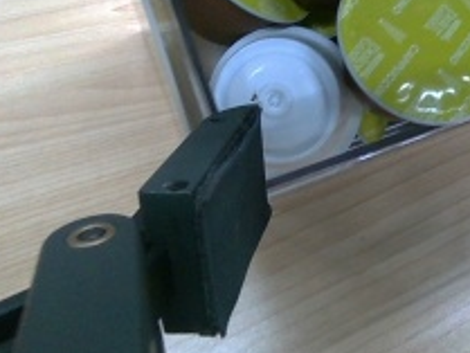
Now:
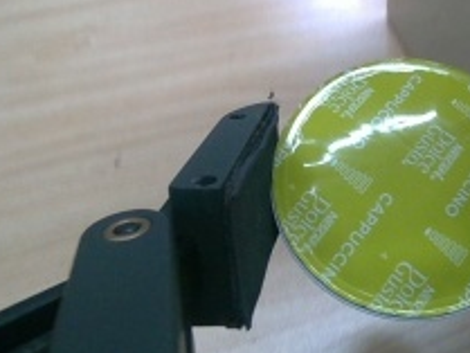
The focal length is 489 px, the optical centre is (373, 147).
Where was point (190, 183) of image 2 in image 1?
on the gripper
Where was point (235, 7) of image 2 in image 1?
out of view
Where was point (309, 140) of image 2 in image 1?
moved
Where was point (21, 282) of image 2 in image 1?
out of view
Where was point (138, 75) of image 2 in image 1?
out of view
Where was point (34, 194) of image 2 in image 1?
out of view
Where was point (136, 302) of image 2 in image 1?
on the gripper
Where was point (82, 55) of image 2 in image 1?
out of view
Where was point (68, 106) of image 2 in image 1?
out of view
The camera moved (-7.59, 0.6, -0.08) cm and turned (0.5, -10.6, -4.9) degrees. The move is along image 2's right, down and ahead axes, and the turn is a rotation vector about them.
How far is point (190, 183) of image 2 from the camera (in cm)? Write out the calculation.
Same point in image 1: it moves with the camera, so can't triangulate
Estimated depth ≈ 7.2 cm
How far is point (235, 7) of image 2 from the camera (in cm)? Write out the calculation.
Same point in image 1: out of view, so can't triangulate
Estimated depth ≈ 28.3 cm
